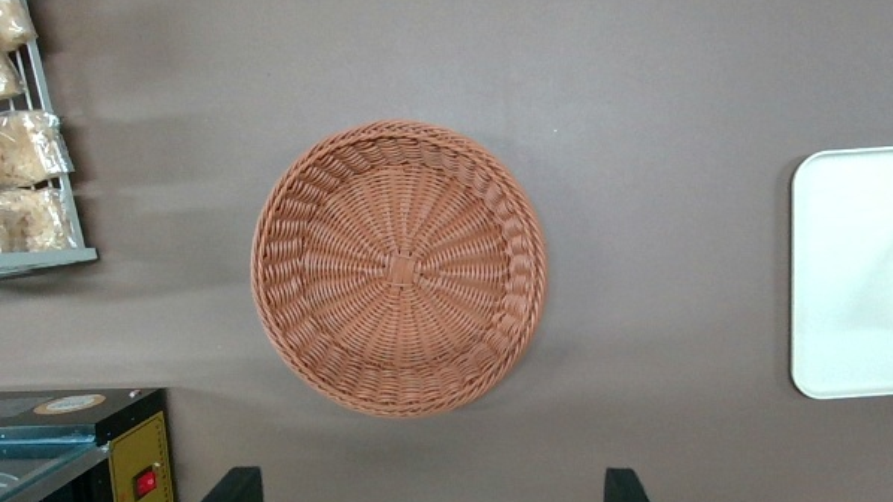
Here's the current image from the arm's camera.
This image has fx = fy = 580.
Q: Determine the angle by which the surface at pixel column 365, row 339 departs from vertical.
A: 85 degrees
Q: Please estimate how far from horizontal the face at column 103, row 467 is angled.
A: 83 degrees
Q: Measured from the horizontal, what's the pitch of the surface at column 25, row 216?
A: 10 degrees
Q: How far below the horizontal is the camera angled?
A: 84 degrees
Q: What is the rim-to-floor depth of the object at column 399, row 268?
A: 2 inches
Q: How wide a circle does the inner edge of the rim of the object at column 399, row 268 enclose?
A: 11 inches
